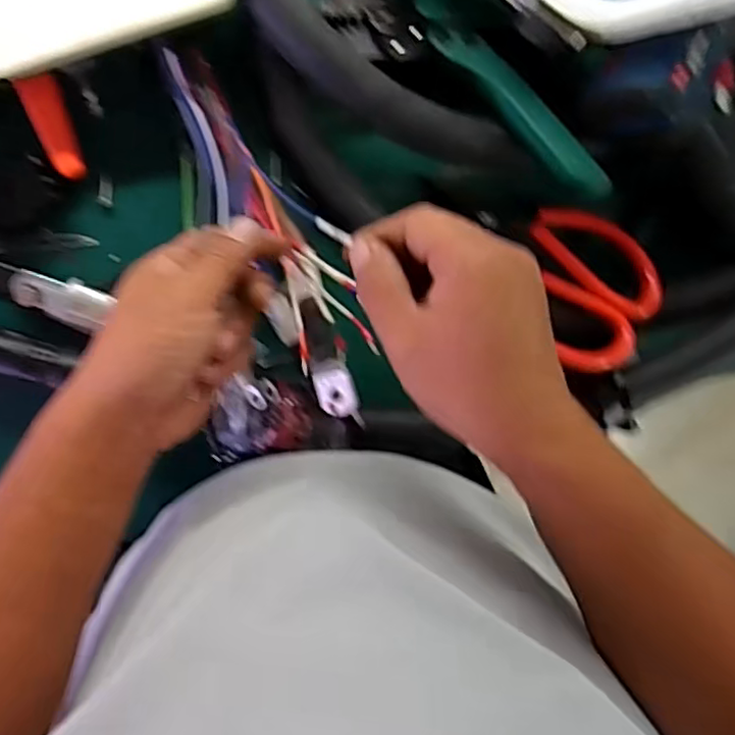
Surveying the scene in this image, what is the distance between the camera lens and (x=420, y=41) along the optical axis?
0.427 meters

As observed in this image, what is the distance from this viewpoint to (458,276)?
0.279 m

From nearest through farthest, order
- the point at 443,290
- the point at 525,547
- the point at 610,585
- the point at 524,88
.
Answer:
the point at 443,290, the point at 610,585, the point at 525,547, the point at 524,88

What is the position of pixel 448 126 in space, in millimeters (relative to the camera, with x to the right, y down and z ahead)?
(47, -153, 419)

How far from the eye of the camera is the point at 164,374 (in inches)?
11.73

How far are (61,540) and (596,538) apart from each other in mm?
238

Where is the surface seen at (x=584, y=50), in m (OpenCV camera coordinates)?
(0.125, -0.191, 0.412)

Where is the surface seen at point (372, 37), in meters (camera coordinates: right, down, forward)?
(0.001, -0.215, 0.418)

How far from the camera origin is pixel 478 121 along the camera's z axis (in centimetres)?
42.4

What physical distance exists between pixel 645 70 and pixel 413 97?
0.131 m

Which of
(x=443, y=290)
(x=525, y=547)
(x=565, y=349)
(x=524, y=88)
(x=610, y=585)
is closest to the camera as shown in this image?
(x=443, y=290)

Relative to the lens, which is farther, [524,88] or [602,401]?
[602,401]

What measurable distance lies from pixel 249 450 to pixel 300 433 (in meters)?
0.037

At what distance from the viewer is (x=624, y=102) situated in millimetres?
411

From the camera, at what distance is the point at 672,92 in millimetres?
407

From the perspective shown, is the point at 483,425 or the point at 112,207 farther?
the point at 112,207

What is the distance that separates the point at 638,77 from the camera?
15.99 inches

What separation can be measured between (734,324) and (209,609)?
407 millimetres

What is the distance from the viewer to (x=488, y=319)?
27.2 cm

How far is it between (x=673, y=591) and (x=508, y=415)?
0.101 m

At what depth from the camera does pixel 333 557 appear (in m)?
0.297

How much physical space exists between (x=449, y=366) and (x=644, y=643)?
149mm

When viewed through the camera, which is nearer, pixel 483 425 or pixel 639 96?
pixel 483 425
